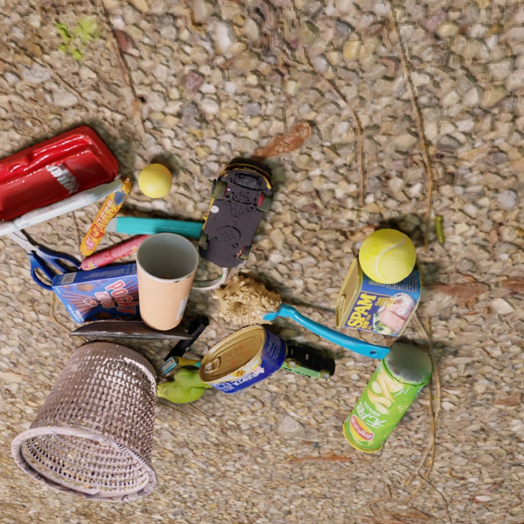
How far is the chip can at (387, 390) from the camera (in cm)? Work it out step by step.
Edges: (419, 347), (356, 449)
Actual size across the line of sight ~ 18.1 cm
Apparent size = sqrt((419 - 356)**2 + (449 - 347)**2) = 120 px
Focal length ~ 670 px
Depth = focal length * actual size / apparent size = 670 * 18.1 / 120 = 101.1 cm
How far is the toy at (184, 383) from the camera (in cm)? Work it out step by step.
Edges: (160, 397), (198, 368)
Actual size across the line of sight ~ 8.0 cm
Apparent size = sqrt((198 - 160)**2 + (397 - 368)**2) = 48 px
Depth = focal length * actual size / apparent size = 670 * 8.0 / 48 = 111.7 cm
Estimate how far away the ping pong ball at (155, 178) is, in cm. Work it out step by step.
Edges: (154, 162), (154, 198)
Actual size across the line of sight ~ 4.2 cm
Apparent size = 198 - 162 = 36 px
Depth = focal length * actual size / apparent size = 670 * 4.2 / 36 = 78.2 cm
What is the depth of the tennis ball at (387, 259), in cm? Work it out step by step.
Edges: (357, 256), (416, 256)
Actual size across the line of sight ~ 7.0 cm
Apparent size = 416 - 357 = 59 px
Depth = focal length * actual size / apparent size = 670 * 7.0 / 59 = 79.5 cm
